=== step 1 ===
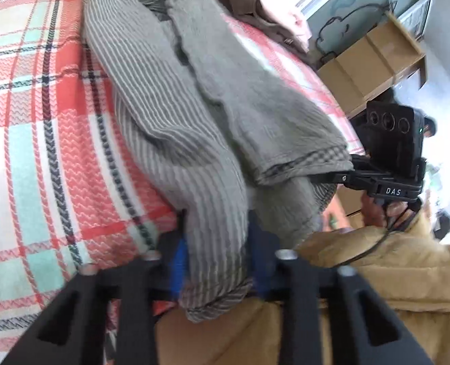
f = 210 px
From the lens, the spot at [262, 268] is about 8 cm away.
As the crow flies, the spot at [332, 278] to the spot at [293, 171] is 9 cm.
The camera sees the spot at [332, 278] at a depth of 7 cm.
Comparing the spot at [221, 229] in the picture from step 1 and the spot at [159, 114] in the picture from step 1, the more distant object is the spot at [159, 114] in the picture from step 1.
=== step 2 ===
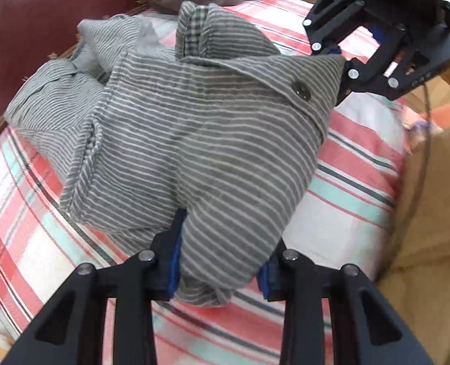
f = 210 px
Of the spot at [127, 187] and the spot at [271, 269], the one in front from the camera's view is the spot at [271, 269].
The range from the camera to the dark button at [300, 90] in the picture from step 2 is 10 cm.
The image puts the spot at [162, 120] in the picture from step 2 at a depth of 12 cm.
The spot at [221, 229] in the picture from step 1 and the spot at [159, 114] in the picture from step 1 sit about 8 cm from each other.
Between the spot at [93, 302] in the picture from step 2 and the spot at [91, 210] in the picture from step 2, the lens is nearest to the spot at [93, 302] in the picture from step 2.
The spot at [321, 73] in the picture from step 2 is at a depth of 10 cm.
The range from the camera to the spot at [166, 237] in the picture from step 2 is 10 cm.
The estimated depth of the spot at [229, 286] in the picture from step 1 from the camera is 10 cm.
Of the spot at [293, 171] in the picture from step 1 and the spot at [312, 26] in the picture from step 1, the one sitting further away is the spot at [312, 26] in the picture from step 1.
